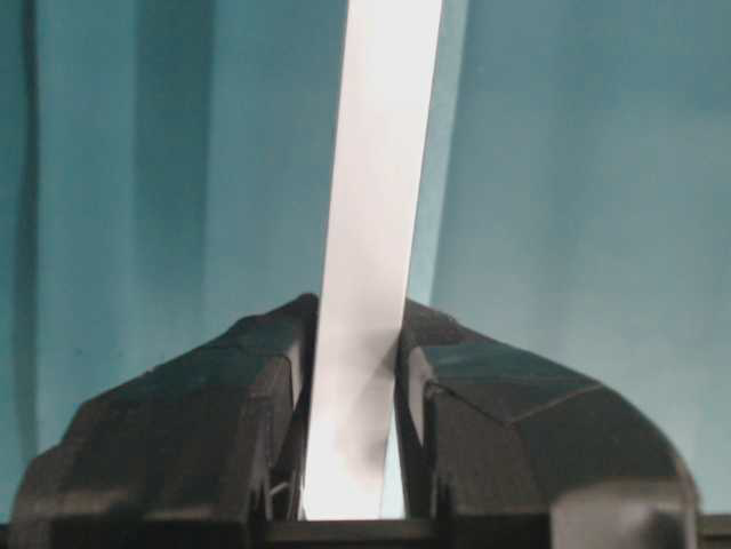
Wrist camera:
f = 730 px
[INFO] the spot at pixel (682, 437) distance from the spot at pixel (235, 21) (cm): 30.8
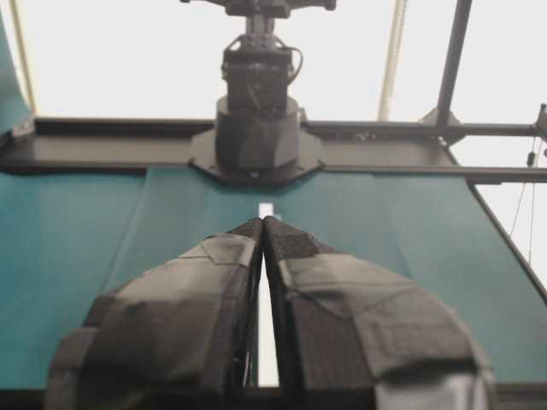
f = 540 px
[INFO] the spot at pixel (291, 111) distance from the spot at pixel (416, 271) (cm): 29.2
